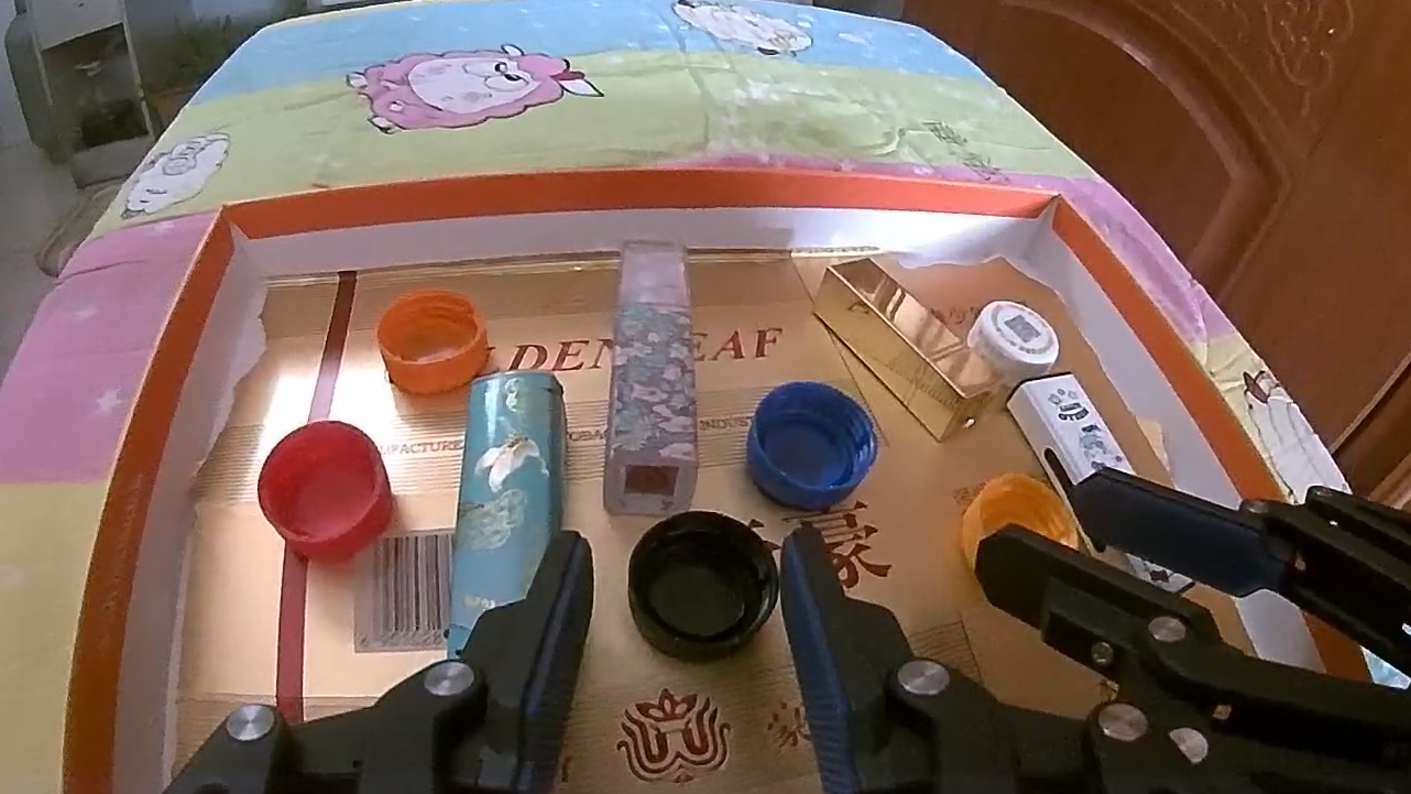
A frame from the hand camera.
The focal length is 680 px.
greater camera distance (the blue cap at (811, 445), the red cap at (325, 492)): the blue cap
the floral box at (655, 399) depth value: 149 millimeters
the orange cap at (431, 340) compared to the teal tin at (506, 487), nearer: the teal tin
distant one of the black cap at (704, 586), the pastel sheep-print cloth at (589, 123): the pastel sheep-print cloth
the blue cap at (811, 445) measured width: 30 millimeters
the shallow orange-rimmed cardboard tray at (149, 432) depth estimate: 120 millimeters
